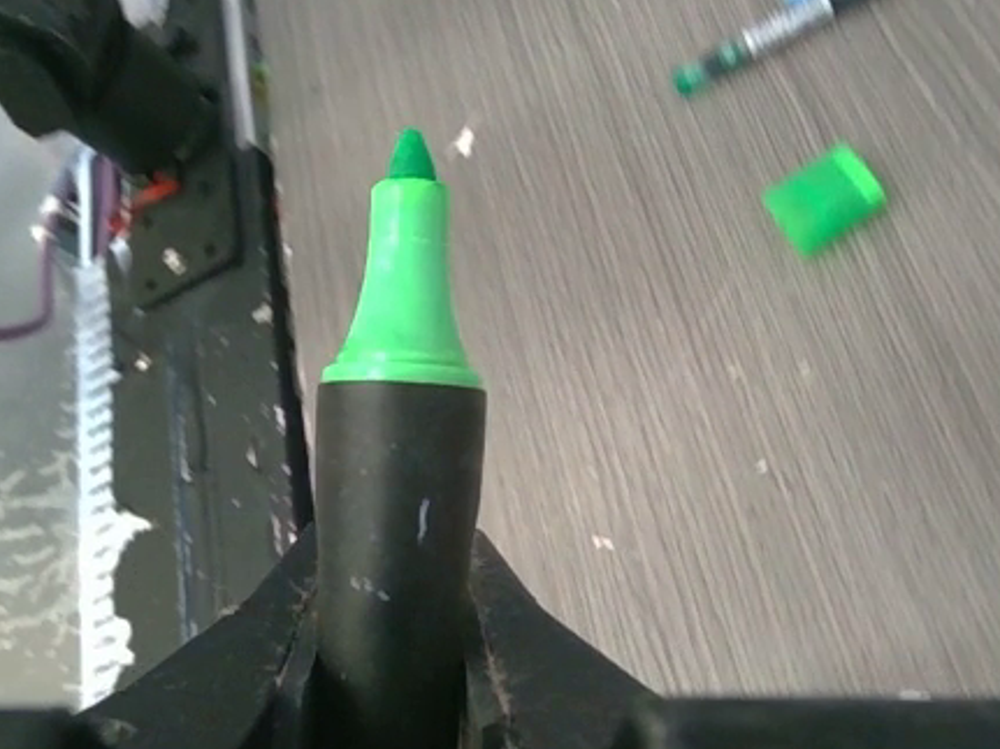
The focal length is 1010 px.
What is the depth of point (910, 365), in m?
0.30
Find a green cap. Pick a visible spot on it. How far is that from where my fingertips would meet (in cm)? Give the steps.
Where the fingertips would meet: at (389, 547), depth ≈ 14.9 cm
Green cap: at (829, 198), depth ≈ 32.2 cm
Forward = object depth - fingertip depth = 32.2 - 14.9 = 17.3 cm
Right of the fingertips ≈ 13.8 cm
Down from the fingertips ≈ -9.1 cm
Straight-line distance = √(forward² + right² + down²) = √(17.3² + 13.8² + (-9.1)²) = 23.9 cm
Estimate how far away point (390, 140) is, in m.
0.46
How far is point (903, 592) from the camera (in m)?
0.28
